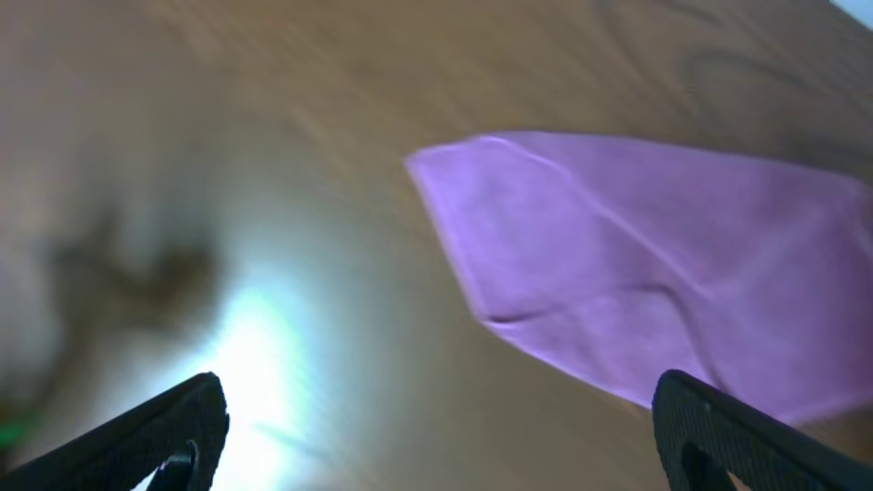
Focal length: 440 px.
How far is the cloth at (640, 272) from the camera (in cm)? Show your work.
Physical span ≈ 20.0 cm
Edge pixels: (626, 398), (656, 143)
Span in pixels = √((656 − 626)² + (398 − 143)²) = 257 px
Depth = focal length × physical span ÷ span in pixels = 440 × 20.0 ÷ 257 = 34.2 cm
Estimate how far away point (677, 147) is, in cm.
34.6
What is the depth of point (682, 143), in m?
0.346
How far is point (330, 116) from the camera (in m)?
0.362
